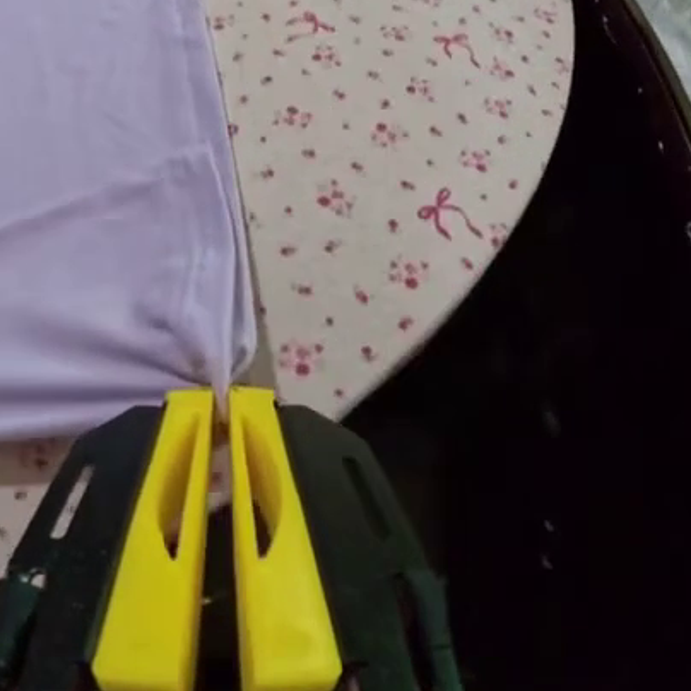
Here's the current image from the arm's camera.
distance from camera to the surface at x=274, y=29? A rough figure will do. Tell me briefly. The camera is 0.33 meters from the surface at x=274, y=29.
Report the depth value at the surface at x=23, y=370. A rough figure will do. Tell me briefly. Its depth is about 0.24 meters.
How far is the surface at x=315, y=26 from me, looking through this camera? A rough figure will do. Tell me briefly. Estimated at 0.34 meters.
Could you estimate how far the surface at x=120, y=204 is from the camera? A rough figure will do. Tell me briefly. Close to 0.28 meters.
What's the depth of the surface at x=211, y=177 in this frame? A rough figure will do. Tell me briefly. 0.29 meters.
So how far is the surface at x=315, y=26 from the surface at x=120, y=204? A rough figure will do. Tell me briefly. approx 0.21 meters
